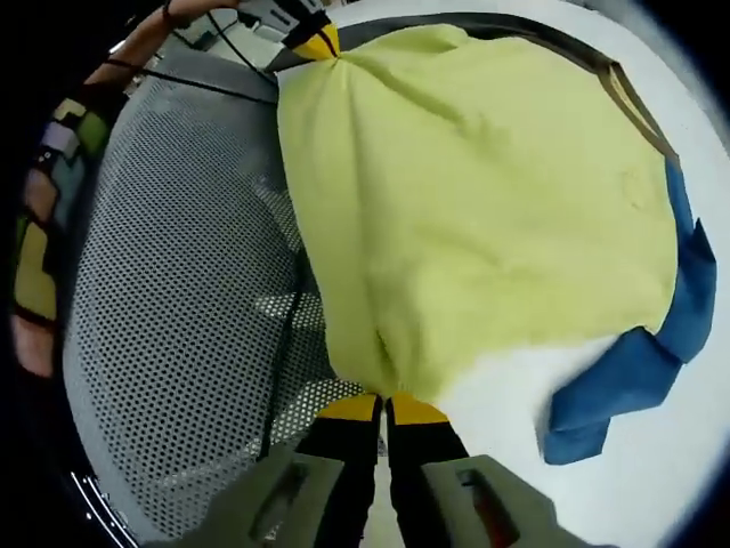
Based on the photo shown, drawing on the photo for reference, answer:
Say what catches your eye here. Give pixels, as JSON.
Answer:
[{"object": "blue sleeve", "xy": [639, 383]}, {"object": "black cable", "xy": [280, 353]}]

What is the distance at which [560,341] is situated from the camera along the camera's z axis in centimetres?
10.9

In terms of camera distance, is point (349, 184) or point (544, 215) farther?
point (349, 184)

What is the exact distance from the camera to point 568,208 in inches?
4.38

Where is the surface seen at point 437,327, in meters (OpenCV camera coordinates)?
(0.030, 0.021, 0.120)

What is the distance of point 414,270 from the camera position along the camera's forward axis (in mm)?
127

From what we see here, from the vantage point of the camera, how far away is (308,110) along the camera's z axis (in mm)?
166

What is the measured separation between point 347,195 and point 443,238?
2.67 inches

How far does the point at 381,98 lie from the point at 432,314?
167mm

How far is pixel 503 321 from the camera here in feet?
0.381

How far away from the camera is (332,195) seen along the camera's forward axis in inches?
5.90

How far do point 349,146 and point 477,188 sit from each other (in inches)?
3.62

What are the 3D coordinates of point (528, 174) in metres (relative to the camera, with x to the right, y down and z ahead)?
(0.095, -0.070, 0.119)

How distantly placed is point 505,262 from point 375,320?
0.082 m

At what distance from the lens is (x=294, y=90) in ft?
0.585

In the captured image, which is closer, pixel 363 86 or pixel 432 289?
pixel 432 289

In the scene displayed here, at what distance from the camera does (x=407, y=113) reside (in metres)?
0.143
